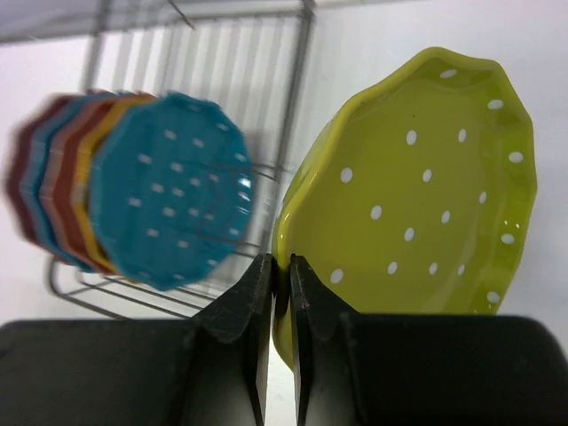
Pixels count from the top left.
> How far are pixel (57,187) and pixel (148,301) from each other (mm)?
My estimate is 235 mm.
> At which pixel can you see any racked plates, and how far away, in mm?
(169,195), 334 mm
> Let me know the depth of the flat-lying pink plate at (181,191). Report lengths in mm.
I can't see the flat-lying pink plate here.
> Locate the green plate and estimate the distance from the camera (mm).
(417,195), 176 mm
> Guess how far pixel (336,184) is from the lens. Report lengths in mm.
Its depth is about 151 mm.
